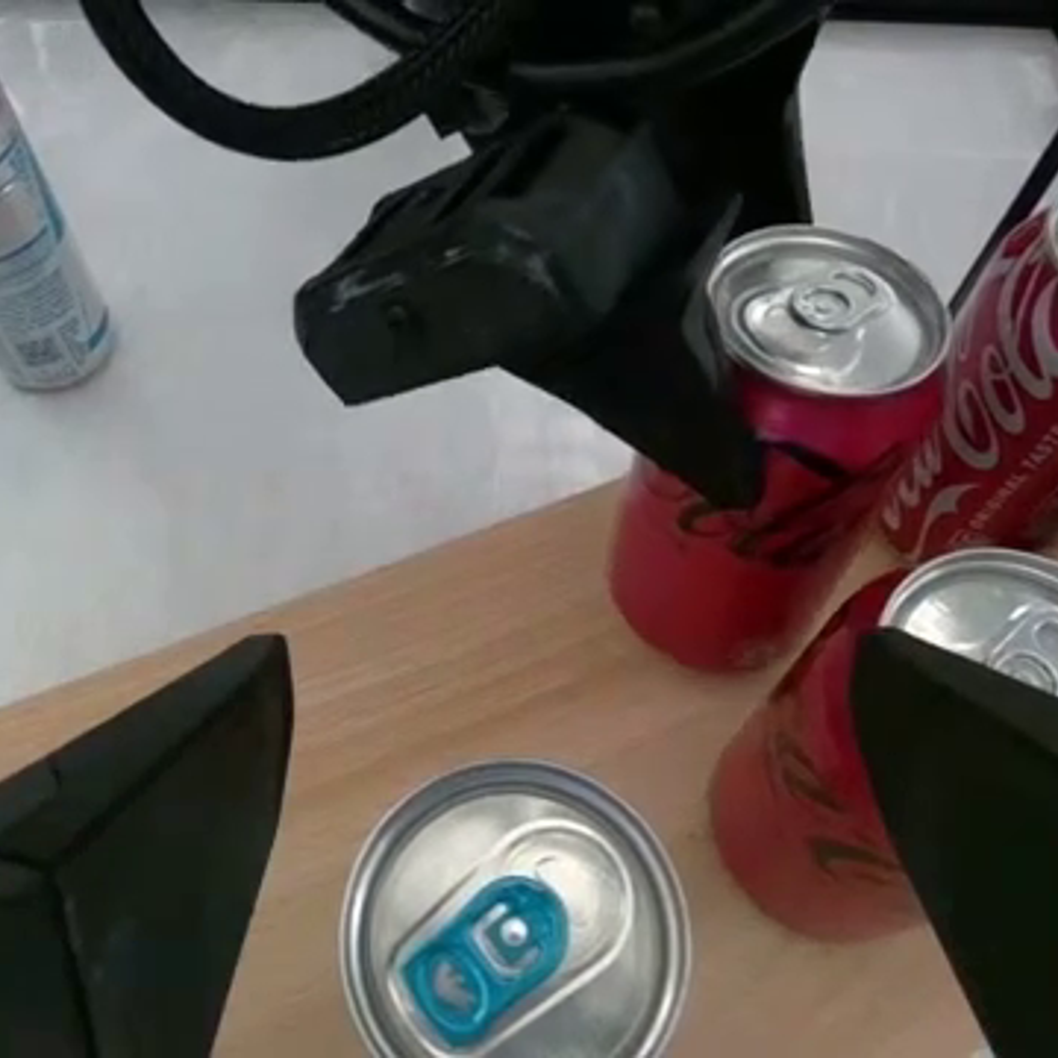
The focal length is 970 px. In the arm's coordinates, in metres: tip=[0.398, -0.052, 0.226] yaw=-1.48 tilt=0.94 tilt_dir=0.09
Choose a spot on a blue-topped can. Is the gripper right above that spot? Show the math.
Blue-topped can: pixel (515, 915)
Going straight down, the gripper lands at: (546, 810)
Offset right in the image ≈ -0.004 m
Offset up in the image ≈ -0.015 m
Image right, in the arm's axes = (cos(yaw), sin(yaw)) = (cos(-1.48), sin(-1.48)) = (0.091, -0.996)
Image up, in the arm's axes = (-sin(yaw), cos(yaw)) = (0.996, 0.091)
Move = offset right * image right + offset up * image up = -0.004 * (0.091, -0.996) + (-0.015) * (0.996, 0.091) = (-0.015, 0.003) m
Goal = tip + move = (0.398, -0.052) + (-0.015, 0.003) = (0.383, -0.049) m
Length of the move = sqrt((-0.015)^2 + 0.003^2) = 0.015 m
Lined up (within 0.02 m)? 0.015 < 0.02, so yes
